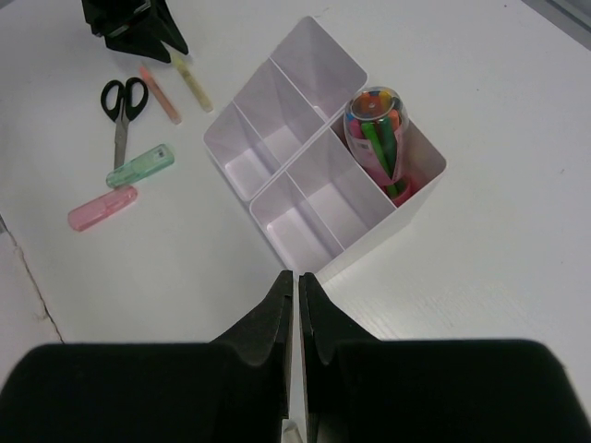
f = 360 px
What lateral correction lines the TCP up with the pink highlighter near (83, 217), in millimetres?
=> left: 256
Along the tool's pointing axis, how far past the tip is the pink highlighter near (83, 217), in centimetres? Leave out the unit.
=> 21
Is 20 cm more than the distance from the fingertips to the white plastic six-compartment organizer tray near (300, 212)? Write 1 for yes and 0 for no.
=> 0
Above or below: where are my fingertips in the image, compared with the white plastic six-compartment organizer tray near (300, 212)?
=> below
